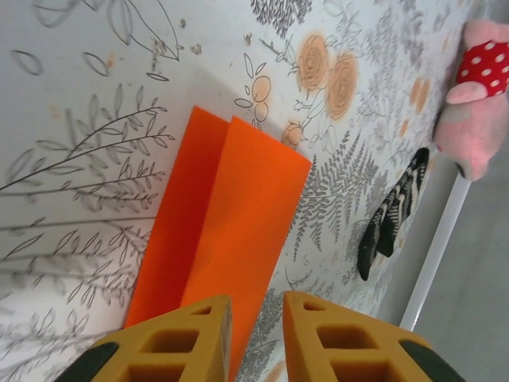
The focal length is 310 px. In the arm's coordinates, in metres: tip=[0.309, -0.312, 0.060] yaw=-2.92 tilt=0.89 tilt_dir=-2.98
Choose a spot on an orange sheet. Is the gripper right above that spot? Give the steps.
Orange sheet: at (231, 215)
Going straight down, the gripper lands at: (169, 252)
Error right in the image ≈ 0.024 m
Error up in the image ≈ 0.008 m
Image right, in the arm's axes = (cos(yaw), sin(yaw)) = (cos(-2.92), sin(-2.92)) = (-0.976, -0.220)
Image up, in the arm's axes = (-sin(yaw), cos(yaw)) = (0.220, -0.976)
Move = error right × image right + error up × image up = 0.024 × (-0.976, -0.220) + 0.008 × (0.220, -0.976) = (-0.022, -0.013) m
Target = tip + move = (0.309, -0.312) + (-0.022, -0.013) = (0.287, -0.325) m
Length of the move = √((-0.022)² + (-0.013)²) = 0.026 m
Lined up (within 0.02 m)? 0.026 ≥ 0.02, so no
